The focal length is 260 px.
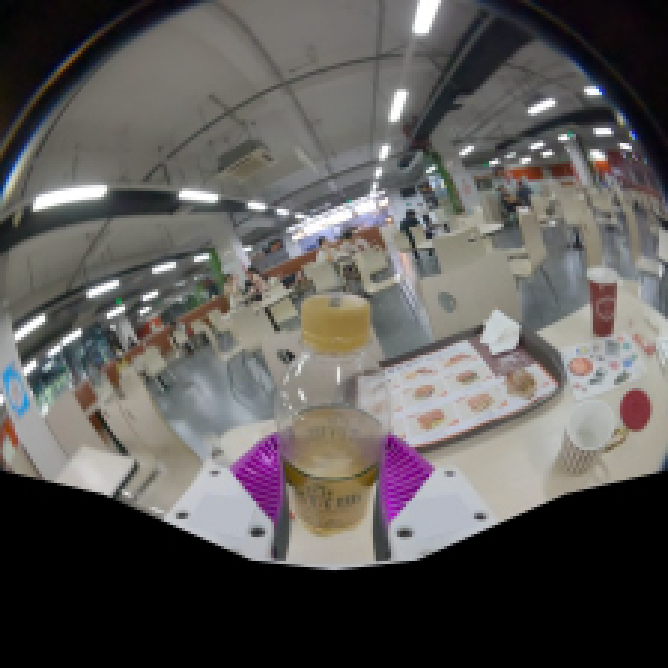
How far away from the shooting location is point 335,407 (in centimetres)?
9.1

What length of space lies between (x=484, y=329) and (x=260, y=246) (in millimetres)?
7466

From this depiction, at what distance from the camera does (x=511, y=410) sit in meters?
0.317

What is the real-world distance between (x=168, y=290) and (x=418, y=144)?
8004 mm

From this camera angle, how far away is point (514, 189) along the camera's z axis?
447.5 cm

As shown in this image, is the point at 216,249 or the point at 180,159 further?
the point at 216,249

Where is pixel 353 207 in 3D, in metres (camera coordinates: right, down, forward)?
(0.486, -3.446, 6.583)

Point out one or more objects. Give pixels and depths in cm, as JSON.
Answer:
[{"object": "pale tabletop", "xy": [508, 448], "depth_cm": 26.6}, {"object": "bottle", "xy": [332, 418], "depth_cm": 9.1}]

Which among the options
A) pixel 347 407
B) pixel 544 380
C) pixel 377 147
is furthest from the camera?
pixel 377 147

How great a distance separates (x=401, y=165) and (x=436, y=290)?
294.27 inches

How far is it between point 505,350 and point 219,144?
4776 mm

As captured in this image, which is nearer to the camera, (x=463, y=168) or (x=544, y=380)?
(x=544, y=380)

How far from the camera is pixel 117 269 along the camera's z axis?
15.284 feet

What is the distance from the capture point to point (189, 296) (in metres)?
6.693

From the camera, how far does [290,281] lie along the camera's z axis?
6470 millimetres

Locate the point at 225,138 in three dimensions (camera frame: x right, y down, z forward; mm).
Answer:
(-1824, -3200, 3074)

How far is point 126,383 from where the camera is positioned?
306.8 centimetres

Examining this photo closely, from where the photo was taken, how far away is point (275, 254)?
22.832 feet
